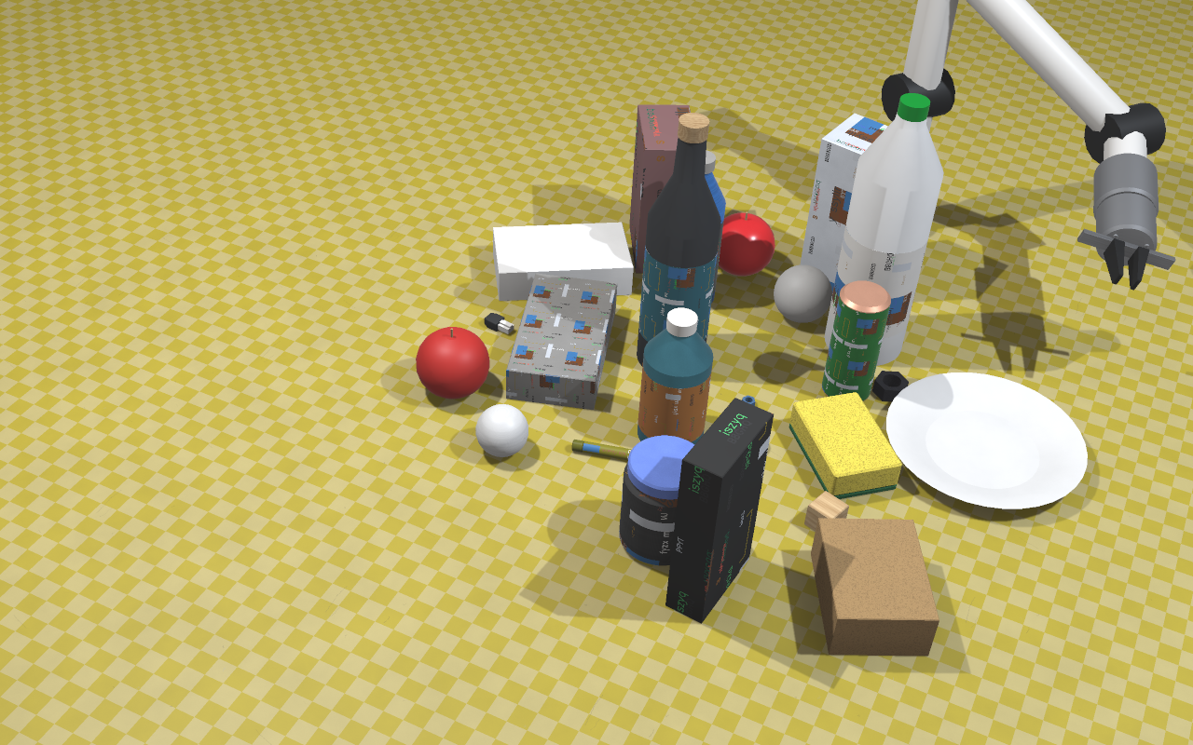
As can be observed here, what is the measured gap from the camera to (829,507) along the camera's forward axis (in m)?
1.341

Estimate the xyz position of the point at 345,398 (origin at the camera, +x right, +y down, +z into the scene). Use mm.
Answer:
(-267, 27, 1473)

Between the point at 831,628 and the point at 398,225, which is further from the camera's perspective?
the point at 398,225

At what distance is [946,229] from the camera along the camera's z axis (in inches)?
69.40

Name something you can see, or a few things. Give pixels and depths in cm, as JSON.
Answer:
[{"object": "nut", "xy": [889, 385], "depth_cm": 152.4}, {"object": "bottle", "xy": [680, 239], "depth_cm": 140.0}]

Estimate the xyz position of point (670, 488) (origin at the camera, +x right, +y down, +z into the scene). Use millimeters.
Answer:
(67, 104, 1244)

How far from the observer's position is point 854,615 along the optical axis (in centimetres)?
121.1

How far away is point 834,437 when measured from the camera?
140.6cm

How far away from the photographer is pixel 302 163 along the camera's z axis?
1.817 meters

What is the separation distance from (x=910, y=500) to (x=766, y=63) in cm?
90.8

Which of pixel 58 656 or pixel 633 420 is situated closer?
pixel 58 656

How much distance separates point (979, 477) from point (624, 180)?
2.118 ft

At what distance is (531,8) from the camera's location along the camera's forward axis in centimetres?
218.3

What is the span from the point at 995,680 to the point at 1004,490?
0.240m

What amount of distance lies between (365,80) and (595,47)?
0.354 m

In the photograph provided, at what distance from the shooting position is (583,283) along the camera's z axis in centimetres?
157.5

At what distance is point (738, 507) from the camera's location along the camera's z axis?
1218 millimetres

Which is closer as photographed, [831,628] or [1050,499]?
[831,628]
